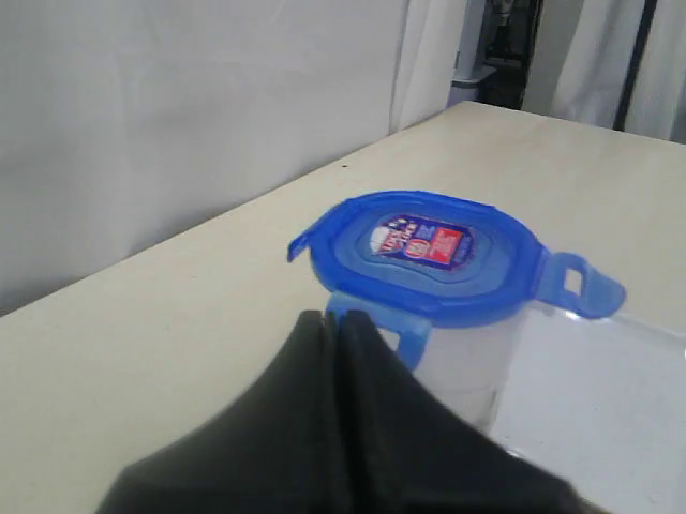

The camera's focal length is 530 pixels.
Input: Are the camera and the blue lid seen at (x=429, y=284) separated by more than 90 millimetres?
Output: Yes.
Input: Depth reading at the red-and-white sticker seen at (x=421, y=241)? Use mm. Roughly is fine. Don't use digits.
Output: Two hundred one millimetres.
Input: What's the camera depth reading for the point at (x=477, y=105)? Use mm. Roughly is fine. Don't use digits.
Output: One thousand three millimetres.
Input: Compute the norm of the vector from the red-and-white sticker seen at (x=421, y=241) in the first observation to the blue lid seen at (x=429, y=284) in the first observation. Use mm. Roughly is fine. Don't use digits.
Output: Twenty-eight millimetres.
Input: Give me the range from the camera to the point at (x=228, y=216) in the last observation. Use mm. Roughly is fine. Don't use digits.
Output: Five hundred ninety-two millimetres.
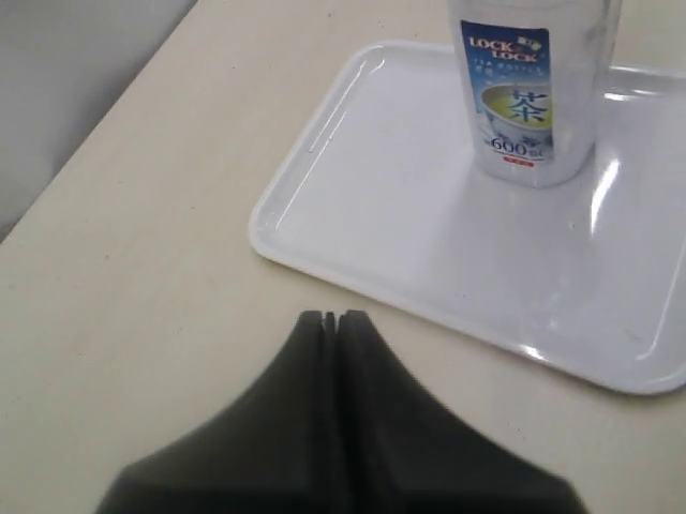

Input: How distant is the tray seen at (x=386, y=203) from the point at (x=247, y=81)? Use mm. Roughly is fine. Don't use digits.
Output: One hundred ninety-one millimetres.
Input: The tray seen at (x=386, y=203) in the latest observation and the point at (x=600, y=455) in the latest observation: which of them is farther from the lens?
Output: The tray seen at (x=386, y=203) in the latest observation.
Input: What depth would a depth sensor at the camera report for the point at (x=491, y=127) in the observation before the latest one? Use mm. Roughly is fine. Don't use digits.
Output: Eight hundred eighty-six millimetres.
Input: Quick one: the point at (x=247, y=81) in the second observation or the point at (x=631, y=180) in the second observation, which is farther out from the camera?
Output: The point at (x=247, y=81) in the second observation.
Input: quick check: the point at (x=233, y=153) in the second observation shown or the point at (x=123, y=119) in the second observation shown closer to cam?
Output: The point at (x=233, y=153) in the second observation shown.
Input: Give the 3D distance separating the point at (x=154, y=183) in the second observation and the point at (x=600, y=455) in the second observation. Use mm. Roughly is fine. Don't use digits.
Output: Three hundred forty-eight millimetres.
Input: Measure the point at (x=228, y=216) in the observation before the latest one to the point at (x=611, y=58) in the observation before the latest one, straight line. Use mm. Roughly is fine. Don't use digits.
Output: Eight hundred thirteen millimetres.
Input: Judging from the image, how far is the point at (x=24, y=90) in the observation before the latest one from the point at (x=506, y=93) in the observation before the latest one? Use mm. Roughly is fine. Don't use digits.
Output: Three thousand thirty-four millimetres.
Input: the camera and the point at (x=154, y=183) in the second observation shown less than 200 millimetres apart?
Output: No.
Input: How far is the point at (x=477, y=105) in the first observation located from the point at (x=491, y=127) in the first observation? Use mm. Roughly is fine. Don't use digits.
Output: One hundred thirty-four millimetres.
